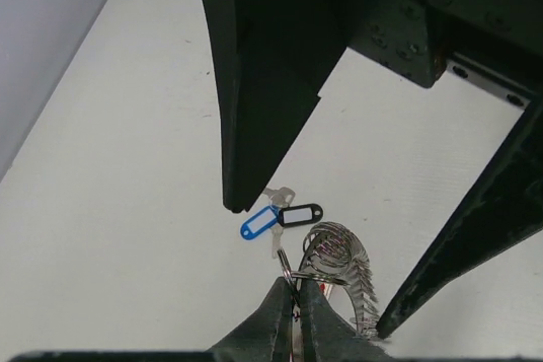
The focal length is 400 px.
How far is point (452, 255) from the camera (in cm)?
10.0
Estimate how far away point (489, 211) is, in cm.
8.8
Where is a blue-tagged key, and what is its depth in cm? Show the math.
Position in the image: (263, 219)
Endpoints: (242, 235), (276, 210)
Size in the image = sqrt((276 - 242)^2 + (235 - 210)^2) = 42 px
Real size ≈ 4.5 cm
Depth = focal length * real size / size in the image = 400 * 4.5 / 42 = 42.9 cm
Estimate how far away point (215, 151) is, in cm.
47.9
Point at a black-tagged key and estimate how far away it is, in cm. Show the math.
Position in the image: (302, 214)
Endpoints: (278, 218), (322, 211)
Size in the image = sqrt((322 - 278)^2 + (218 - 211)^2) = 45 px
Real size ≈ 4.6 cm
Depth = focal length * real size / size in the image = 400 * 4.6 / 45 = 40.9 cm
